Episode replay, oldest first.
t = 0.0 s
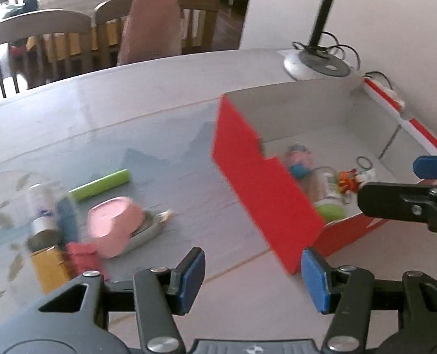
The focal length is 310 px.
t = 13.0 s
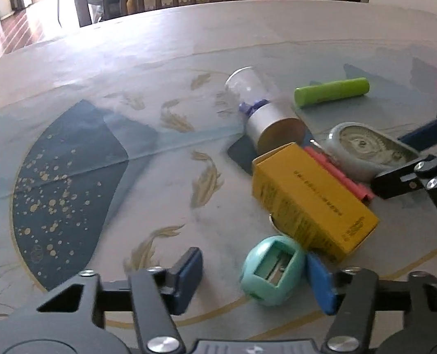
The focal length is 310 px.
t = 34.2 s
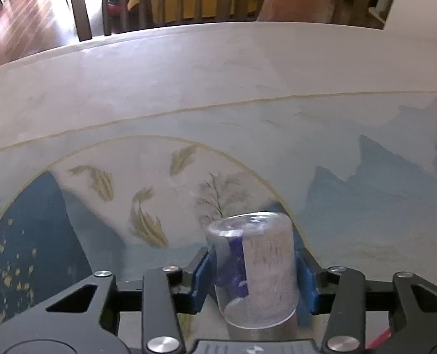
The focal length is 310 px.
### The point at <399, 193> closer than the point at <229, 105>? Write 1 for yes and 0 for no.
1

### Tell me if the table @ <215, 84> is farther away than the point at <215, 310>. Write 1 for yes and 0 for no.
1

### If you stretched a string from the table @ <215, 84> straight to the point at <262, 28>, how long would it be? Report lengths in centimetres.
Around 15.2 cm.

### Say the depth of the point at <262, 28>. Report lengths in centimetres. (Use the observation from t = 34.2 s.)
Around 38.0 cm.

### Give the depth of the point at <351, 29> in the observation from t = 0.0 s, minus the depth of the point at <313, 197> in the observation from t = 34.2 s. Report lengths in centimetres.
51.7 cm.

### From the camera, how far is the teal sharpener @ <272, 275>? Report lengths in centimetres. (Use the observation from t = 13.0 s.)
Around 13.5 cm.

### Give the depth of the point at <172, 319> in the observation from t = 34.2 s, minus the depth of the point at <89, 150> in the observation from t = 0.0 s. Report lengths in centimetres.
-33.9 cm.

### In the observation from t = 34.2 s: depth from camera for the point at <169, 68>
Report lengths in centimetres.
Around 31.1 cm.

